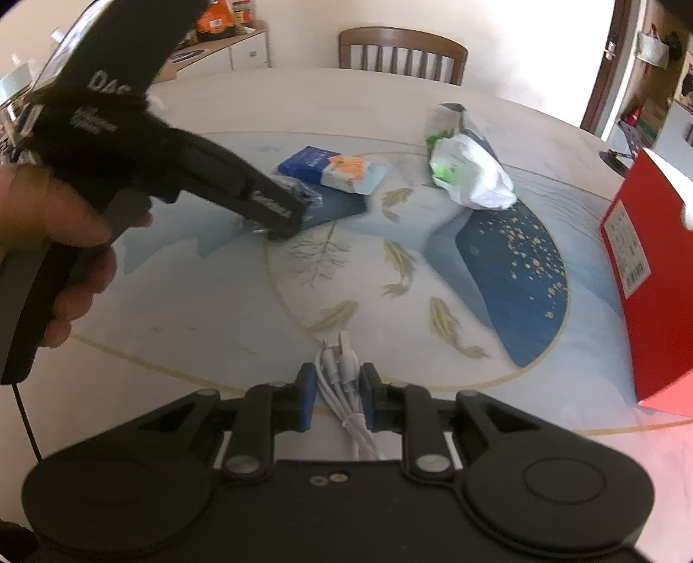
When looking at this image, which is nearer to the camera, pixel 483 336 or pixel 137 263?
pixel 483 336

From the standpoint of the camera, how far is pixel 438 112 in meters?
0.260

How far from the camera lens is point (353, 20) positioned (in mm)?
842

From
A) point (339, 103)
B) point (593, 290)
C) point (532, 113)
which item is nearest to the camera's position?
point (593, 290)

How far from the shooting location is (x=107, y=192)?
10.1 centimetres

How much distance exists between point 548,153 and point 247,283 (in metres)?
0.424

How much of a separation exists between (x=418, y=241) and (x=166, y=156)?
18.5 cm

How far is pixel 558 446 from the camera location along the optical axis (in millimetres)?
52

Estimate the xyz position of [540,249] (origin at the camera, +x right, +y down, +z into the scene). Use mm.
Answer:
(172, -40, 236)

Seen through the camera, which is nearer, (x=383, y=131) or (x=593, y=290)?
(x=593, y=290)

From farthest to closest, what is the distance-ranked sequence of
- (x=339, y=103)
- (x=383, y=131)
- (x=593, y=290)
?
(x=339, y=103)
(x=383, y=131)
(x=593, y=290)

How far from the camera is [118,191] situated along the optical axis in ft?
0.347

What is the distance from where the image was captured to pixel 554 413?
0.156 m

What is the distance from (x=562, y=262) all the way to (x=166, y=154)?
0.942ft

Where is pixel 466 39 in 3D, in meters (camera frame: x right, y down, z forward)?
(0.456, -0.919, 0.811)

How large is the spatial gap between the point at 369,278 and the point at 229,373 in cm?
10.8

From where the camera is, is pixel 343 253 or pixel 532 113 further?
pixel 532 113

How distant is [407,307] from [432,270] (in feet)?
0.127

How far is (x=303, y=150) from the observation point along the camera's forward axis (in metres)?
0.289

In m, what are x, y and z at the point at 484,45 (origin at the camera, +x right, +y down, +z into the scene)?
(0.525, -0.905, 0.809)

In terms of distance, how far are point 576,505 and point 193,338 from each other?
19.9 cm

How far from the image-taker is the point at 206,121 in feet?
1.231

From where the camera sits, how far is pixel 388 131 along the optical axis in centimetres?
34.4
